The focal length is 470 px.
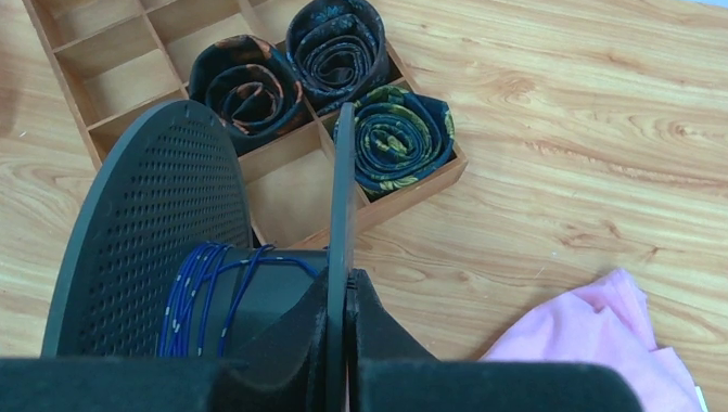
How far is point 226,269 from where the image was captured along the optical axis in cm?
17.0

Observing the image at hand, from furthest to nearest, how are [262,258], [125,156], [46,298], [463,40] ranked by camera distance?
[463,40]
[46,298]
[262,258]
[125,156]

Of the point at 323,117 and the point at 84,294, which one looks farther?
the point at 323,117

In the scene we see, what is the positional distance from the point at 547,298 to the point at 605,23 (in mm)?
290

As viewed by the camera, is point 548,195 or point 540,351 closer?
point 540,351

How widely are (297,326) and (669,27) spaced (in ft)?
1.76

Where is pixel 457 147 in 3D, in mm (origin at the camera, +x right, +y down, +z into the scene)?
(74, -46, 373)

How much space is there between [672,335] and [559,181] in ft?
0.51

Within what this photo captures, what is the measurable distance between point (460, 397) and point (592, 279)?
0.41 meters

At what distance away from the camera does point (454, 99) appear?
44.3 cm

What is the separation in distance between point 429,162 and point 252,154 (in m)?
0.14

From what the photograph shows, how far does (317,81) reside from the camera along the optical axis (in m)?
0.39

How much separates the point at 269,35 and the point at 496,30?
224 mm

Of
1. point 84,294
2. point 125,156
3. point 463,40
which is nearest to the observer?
point 84,294

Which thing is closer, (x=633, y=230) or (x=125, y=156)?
(x=125, y=156)

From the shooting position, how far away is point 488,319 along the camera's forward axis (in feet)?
1.25

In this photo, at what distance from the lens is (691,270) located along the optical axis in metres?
0.40

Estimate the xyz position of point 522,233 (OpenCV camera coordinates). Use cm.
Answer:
(13.7, 2.4, 40.3)

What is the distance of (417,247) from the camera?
15.71 inches

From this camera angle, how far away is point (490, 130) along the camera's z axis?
0.43 m

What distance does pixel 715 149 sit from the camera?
43.0 centimetres

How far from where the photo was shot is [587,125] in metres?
0.44

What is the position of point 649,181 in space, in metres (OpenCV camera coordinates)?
(0.258, -0.022, 0.419)
